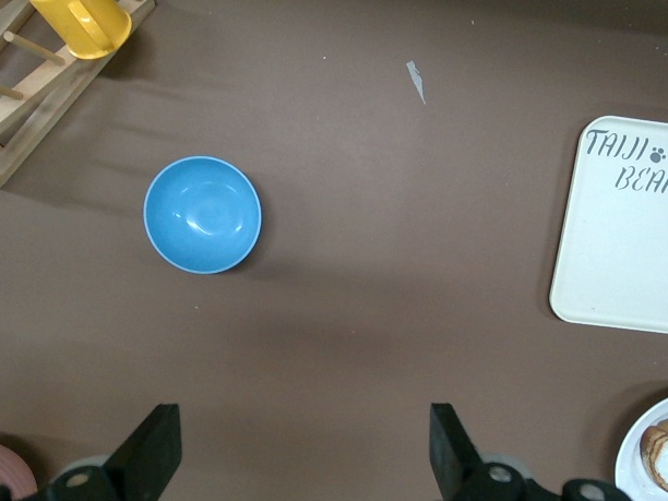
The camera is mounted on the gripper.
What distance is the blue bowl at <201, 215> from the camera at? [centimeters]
about 52.5 centimeters
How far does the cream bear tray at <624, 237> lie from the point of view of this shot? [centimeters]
about 54.6 centimeters
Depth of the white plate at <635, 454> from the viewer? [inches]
about 22.5 inches
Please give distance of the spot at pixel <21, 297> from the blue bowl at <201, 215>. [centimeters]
about 26.8 centimeters
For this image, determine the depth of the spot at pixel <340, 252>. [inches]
about 21.5 inches
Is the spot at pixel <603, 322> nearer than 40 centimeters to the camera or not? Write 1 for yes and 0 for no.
0
